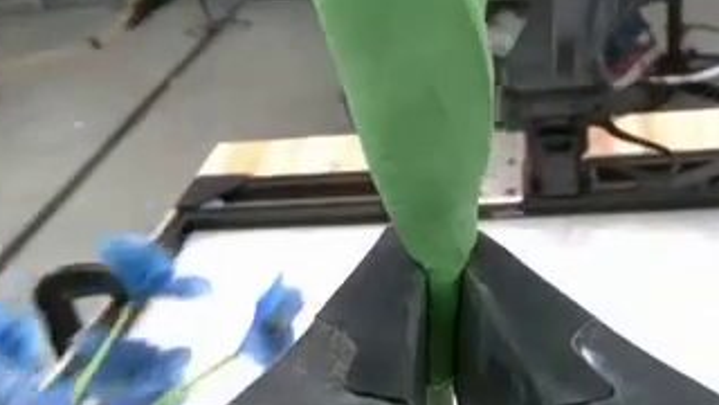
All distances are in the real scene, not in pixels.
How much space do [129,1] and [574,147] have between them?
444.3 cm

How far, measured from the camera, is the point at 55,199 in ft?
8.706

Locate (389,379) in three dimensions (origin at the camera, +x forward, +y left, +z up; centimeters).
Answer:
(6.5, -0.3, -1.5)

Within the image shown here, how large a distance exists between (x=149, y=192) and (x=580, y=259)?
7.224 ft

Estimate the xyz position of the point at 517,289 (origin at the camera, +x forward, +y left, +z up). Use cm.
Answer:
(8.4, -1.8, -1.0)

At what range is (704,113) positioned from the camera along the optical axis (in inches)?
29.61

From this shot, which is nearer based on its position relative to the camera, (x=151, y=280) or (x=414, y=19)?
(x=414, y=19)

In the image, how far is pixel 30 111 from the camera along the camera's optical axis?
3439mm

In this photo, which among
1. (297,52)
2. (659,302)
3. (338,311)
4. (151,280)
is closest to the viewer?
(338,311)

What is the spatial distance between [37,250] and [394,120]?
2521mm

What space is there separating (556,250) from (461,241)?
540 millimetres

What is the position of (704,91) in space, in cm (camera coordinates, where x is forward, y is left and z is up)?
(233.5, -112.8, 36.4)

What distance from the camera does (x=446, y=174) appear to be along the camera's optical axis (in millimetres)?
90

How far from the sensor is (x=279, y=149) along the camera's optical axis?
2.779ft

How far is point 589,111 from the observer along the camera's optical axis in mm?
599

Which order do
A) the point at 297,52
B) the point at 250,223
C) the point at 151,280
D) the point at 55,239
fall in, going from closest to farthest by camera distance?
1. the point at 151,280
2. the point at 250,223
3. the point at 55,239
4. the point at 297,52

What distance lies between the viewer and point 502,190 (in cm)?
66.5

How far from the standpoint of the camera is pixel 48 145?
308.0 cm

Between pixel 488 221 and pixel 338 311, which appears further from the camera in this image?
pixel 488 221

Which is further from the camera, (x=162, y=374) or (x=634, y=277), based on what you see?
(x=634, y=277)

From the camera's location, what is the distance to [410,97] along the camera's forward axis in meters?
0.087

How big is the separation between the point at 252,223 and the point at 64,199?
215.1 centimetres
